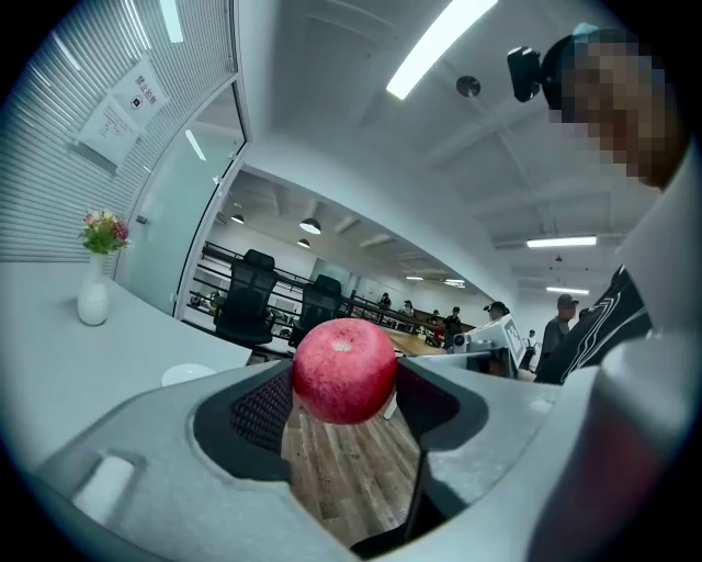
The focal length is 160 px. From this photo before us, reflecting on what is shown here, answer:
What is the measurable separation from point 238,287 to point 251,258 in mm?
341

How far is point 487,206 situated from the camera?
2.794 metres

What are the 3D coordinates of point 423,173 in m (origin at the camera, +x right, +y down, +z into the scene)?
(1.394, -1.968, 2.642)

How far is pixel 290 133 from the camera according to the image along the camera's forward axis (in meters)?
1.844

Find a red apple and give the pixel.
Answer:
[342,369]

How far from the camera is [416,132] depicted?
2.055 metres

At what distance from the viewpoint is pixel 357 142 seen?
2.191m

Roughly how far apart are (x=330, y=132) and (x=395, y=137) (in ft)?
3.640

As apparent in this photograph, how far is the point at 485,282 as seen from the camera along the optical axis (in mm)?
3441

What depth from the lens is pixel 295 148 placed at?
1.894 meters

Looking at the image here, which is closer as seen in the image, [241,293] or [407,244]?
[241,293]

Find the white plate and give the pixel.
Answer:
(188, 375)

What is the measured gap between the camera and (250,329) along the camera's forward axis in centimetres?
137.2

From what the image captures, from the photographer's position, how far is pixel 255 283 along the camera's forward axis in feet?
5.425

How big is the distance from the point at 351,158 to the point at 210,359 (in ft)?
9.123

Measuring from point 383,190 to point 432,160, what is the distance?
4.120ft

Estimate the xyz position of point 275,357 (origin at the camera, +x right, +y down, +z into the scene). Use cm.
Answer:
(-91.4, 97.6, 184.6)

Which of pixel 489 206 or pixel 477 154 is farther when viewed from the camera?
pixel 489 206
